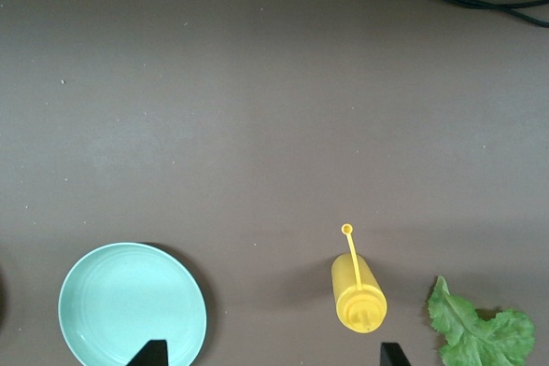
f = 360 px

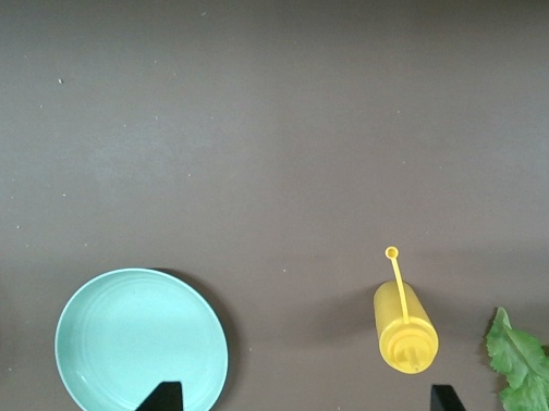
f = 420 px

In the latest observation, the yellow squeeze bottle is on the right.
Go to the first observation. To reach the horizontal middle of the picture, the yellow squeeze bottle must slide left.
